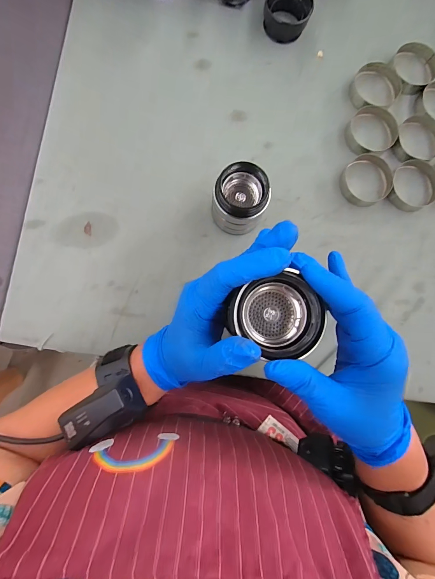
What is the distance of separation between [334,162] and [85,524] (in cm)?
45.3

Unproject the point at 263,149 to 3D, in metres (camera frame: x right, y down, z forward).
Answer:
(0.062, -0.190, 0.404)

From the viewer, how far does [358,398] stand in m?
0.199

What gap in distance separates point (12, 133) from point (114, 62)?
0.537ft

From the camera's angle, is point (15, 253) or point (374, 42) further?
point (374, 42)

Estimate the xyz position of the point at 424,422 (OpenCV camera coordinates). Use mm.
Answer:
(654, 420, 945)

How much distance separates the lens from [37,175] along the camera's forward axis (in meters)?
0.381

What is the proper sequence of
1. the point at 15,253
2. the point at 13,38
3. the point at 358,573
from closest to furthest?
the point at 358,573 < the point at 15,253 < the point at 13,38

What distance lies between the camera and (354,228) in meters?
0.401

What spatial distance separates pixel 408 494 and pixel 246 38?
1.844ft

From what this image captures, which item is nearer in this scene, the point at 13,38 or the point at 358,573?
the point at 358,573

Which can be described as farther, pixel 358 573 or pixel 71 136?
pixel 71 136

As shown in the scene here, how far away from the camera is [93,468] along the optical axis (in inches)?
7.94

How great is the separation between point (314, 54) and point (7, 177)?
45.0cm

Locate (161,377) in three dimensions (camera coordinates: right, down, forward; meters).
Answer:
(-0.048, 0.076, 0.257)

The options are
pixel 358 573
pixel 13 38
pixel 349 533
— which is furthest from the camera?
pixel 13 38

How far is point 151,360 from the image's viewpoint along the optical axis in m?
0.260

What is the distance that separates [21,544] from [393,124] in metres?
0.545

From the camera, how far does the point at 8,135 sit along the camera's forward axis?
1.255ft

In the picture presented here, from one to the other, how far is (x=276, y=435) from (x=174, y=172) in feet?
1.135

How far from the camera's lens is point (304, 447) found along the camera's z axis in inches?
11.23

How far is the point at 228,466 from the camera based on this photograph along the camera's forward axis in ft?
0.715

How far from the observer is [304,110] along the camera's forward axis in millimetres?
414
